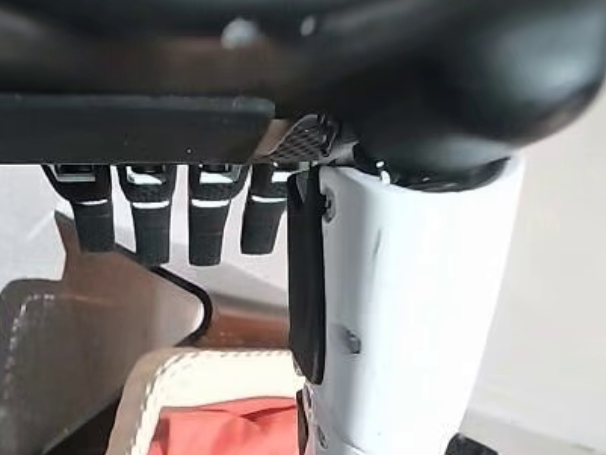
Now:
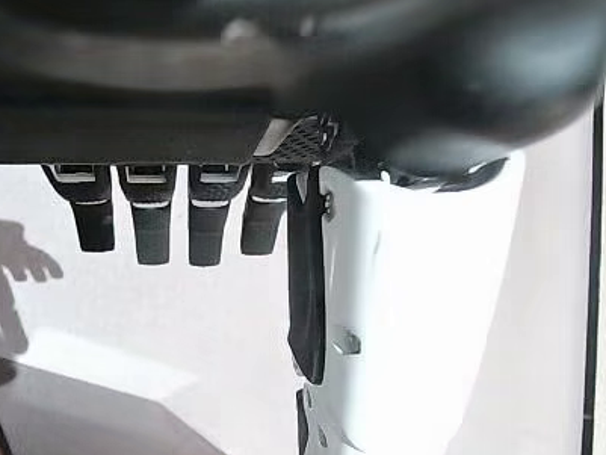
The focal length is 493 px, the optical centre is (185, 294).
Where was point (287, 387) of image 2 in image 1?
hidden
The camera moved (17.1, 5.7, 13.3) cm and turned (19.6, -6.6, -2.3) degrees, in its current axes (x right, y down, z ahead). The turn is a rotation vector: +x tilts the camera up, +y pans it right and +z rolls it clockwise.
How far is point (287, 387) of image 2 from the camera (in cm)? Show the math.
Match in image 1: hidden, so can't triangulate
Depth by eye ≈ 83.2 cm
